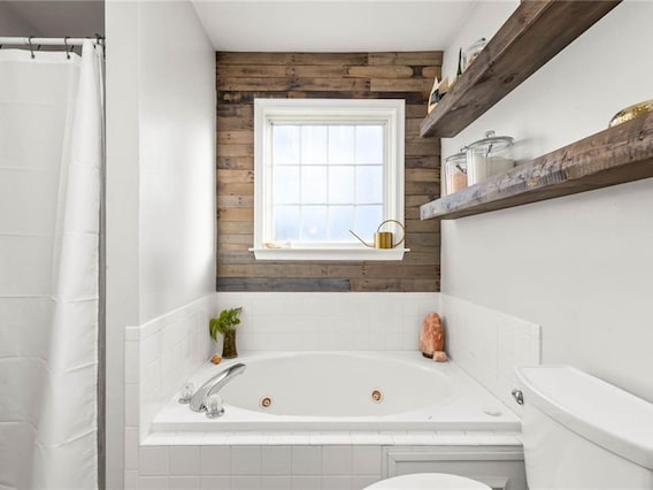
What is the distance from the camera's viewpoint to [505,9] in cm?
162

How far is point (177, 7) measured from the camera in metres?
1.79

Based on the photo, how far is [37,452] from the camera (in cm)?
133

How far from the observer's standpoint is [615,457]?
2.59 feet

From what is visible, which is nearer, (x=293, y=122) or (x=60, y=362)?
(x=60, y=362)

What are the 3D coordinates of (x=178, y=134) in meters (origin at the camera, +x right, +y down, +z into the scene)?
(-0.69, -0.52, 1.81)

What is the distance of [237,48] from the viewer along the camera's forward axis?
241cm

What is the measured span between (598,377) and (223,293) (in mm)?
1957

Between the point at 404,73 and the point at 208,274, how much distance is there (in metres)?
1.74

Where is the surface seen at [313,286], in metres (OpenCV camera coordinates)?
(-0.09, 0.27, 2.48)

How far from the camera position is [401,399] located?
2.17m

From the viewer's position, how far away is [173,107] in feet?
5.68

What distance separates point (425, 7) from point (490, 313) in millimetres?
1571

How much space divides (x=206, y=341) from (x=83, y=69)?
147cm

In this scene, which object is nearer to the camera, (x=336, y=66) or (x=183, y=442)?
(x=183, y=442)

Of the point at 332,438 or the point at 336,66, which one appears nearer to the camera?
the point at 332,438

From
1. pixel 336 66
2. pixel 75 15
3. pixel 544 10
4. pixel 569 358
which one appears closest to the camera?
pixel 544 10

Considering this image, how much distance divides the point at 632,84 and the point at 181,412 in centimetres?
178

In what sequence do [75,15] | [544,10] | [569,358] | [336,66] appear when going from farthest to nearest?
1. [336,66]
2. [75,15]
3. [569,358]
4. [544,10]

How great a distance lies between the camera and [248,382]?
2.17 meters

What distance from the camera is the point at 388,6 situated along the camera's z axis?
2.01 meters

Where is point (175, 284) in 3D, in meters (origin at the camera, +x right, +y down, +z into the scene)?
(-0.69, 0.18, 1.76)

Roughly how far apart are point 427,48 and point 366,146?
0.69m
